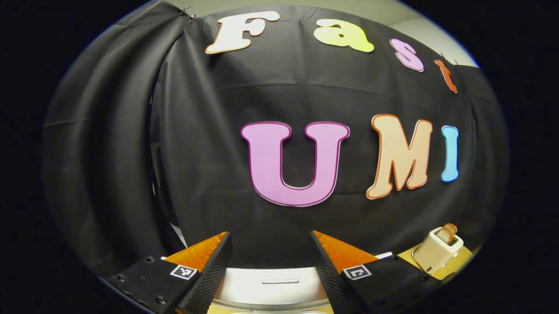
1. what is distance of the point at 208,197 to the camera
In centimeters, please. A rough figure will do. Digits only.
44
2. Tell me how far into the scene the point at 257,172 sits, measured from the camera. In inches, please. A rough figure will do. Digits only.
20
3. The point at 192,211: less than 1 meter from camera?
Yes
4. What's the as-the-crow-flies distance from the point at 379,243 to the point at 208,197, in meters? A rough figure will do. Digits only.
0.77
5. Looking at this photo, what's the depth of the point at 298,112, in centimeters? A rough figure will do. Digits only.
46
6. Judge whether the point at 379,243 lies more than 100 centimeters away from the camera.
No
